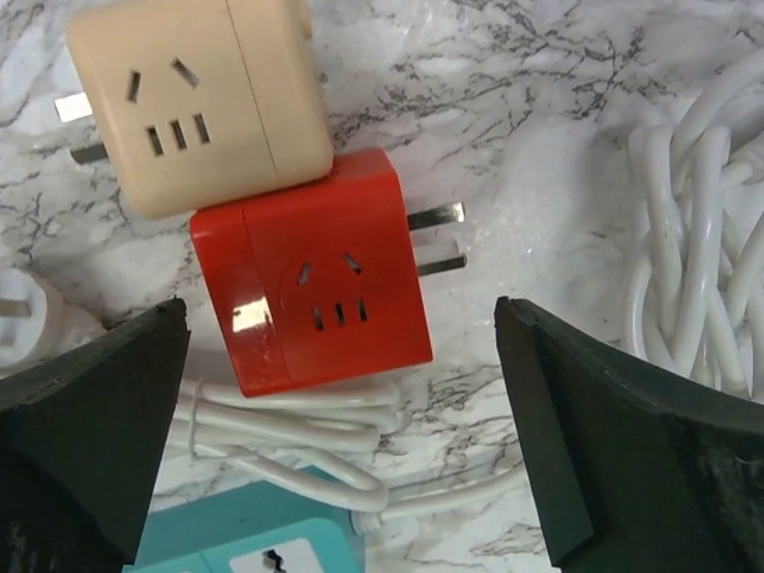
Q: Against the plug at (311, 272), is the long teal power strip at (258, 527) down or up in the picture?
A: Down
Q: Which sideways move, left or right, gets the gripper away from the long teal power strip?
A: Right
